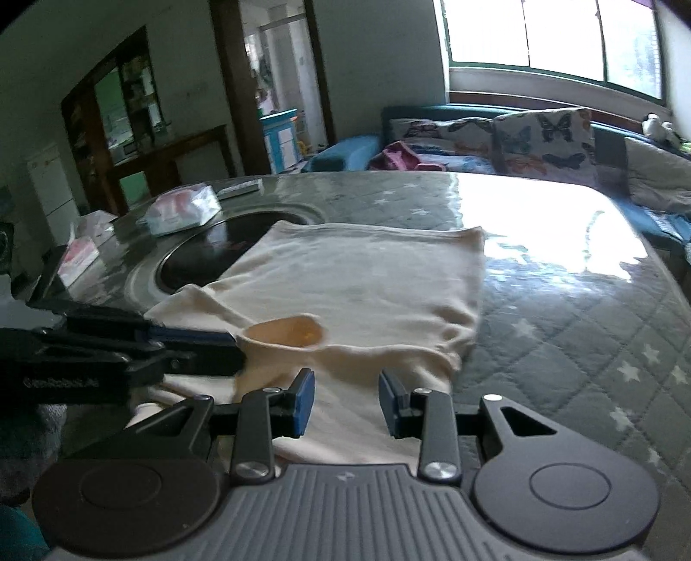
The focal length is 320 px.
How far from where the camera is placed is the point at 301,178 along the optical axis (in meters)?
0.66

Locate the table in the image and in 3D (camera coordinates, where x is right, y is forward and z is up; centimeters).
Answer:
(583,311), at (21.7, 23.5, -1.2)

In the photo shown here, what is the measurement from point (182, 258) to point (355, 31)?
1.96 meters

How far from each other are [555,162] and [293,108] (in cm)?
351.1

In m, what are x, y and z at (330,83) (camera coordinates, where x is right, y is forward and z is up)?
(-0.096, 1.780, 1.414)

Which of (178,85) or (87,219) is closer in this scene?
(87,219)

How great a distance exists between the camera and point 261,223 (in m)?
0.49

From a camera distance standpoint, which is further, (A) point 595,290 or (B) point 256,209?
(B) point 256,209

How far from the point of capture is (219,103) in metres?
2.07

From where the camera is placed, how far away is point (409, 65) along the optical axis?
1563mm

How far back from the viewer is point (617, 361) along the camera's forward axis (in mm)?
184

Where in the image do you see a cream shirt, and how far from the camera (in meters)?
(359, 285), 0.299 meters

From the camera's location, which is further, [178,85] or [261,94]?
[261,94]

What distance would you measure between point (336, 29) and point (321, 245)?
2.01 m

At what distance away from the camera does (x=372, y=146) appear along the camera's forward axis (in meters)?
1.61

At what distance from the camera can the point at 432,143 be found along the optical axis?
1579mm

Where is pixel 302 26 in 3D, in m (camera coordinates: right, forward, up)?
(-0.582, 3.186, 3.718)

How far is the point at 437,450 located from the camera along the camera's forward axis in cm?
6.5

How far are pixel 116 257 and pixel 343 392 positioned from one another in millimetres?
539
